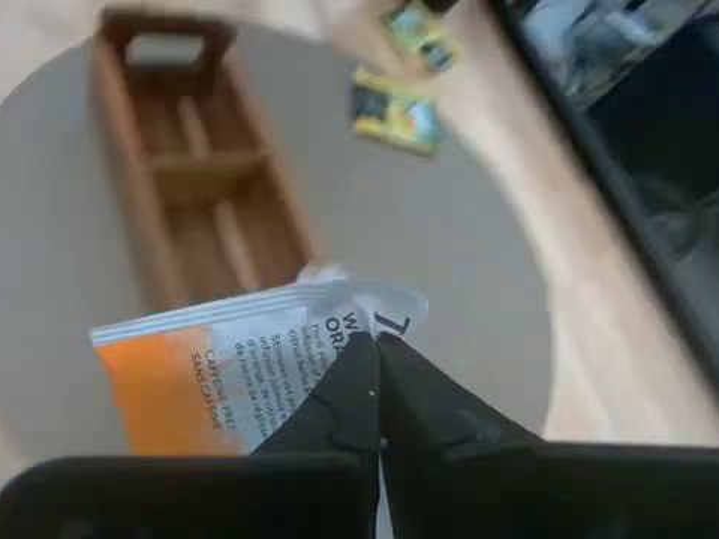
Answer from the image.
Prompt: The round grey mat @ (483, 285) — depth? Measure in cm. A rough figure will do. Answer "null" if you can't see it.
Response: 36 cm, roughly.

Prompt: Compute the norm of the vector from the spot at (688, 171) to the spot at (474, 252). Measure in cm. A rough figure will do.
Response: The distance is about 220 cm.

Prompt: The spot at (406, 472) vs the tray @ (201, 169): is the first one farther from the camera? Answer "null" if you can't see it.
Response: No.

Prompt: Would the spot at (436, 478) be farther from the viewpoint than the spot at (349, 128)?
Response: No.

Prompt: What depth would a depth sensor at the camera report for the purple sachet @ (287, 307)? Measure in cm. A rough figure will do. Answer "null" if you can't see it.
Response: null

